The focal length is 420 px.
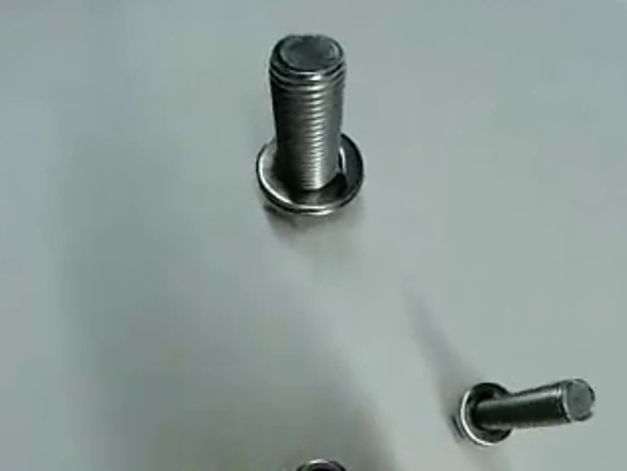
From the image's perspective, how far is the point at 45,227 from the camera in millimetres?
154

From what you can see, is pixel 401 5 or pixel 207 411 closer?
pixel 207 411

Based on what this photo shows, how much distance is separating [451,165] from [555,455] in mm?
118

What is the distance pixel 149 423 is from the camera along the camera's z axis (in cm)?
12.1

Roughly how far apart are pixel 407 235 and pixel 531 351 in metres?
0.062

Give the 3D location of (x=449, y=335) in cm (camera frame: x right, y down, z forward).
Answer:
(4.6, 3.3, 13.4)

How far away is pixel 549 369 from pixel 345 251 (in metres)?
0.086

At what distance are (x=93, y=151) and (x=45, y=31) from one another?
0.493ft

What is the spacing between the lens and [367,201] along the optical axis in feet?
0.514

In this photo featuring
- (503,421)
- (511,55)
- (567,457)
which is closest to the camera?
(503,421)

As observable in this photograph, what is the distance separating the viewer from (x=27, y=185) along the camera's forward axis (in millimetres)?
165

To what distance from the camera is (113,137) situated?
6.85 inches

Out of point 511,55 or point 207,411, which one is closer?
point 207,411

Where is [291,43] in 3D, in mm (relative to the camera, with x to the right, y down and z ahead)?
(-5, -50, 101)

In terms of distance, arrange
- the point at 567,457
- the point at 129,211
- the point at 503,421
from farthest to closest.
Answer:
1. the point at 129,211
2. the point at 567,457
3. the point at 503,421

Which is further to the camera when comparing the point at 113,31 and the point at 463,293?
the point at 113,31

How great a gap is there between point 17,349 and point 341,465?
0.130m

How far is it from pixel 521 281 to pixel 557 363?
0.033 metres

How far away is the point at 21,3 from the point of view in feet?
0.851

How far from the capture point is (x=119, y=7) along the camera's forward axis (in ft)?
0.750

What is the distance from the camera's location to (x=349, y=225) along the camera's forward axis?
0.499ft

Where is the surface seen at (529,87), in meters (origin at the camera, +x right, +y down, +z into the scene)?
(0.111, -0.082, 0.191)

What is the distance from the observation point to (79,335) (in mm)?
134
